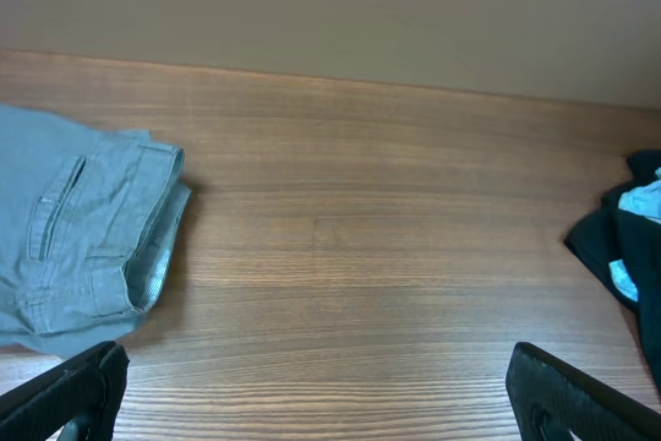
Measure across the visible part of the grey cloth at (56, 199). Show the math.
Physical size ≈ 26.4 cm
Edges: (29, 346), (72, 121)
Size in the image = √((72 − 29)² + (346 − 121)²) = 229 px
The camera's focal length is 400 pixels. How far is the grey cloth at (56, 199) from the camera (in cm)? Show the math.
Distance from the camera = focal length × physical size / size in the image = 400 × 26.4 / 229 = 46.1 cm
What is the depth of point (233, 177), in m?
0.582
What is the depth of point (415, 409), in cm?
48.2
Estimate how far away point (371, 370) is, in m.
0.493
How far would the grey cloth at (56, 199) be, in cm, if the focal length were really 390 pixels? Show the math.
Distance from the camera = focal length × physical size / size in the image = 390 × 26.4 / 229 = 45.0 cm
